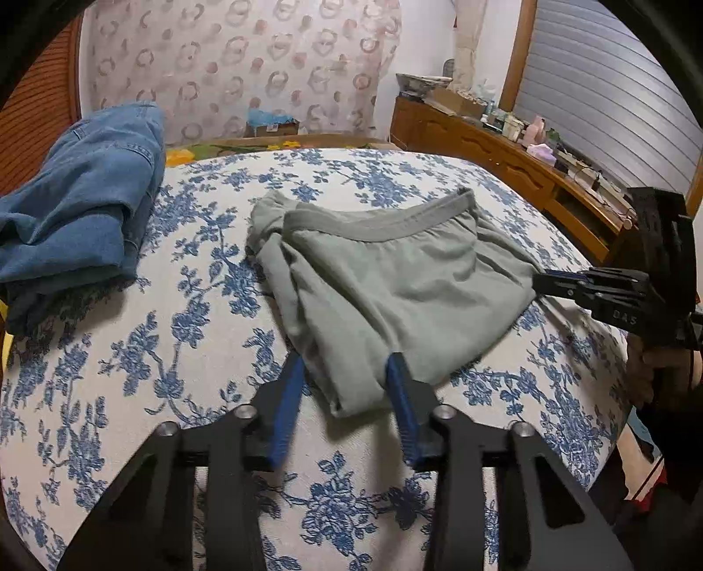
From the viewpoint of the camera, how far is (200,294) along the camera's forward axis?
152mm

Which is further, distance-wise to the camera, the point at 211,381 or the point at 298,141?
the point at 298,141

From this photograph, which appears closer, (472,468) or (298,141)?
(472,468)

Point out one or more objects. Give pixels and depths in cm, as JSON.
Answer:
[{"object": "wooden cabinet", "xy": [505, 153], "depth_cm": 113.8}]

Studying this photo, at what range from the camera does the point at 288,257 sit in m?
0.157

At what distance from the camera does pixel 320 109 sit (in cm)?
162.0

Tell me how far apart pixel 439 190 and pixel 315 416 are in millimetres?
299

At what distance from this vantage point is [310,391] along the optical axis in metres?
0.124

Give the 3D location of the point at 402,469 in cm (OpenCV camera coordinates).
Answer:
(2.6, 7.9, 10.3)

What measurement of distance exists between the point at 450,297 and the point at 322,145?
119.8cm

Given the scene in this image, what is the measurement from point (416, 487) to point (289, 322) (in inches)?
4.12

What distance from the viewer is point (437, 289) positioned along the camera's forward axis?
163 millimetres

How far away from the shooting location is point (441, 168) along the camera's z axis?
371mm

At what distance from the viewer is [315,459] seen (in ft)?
0.337

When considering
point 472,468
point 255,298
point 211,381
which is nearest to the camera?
point 472,468

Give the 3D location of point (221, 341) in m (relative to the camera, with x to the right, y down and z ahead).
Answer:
(-0.066, 0.024, 0.134)

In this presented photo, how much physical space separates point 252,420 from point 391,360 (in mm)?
62

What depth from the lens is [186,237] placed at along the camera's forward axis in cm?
18.7
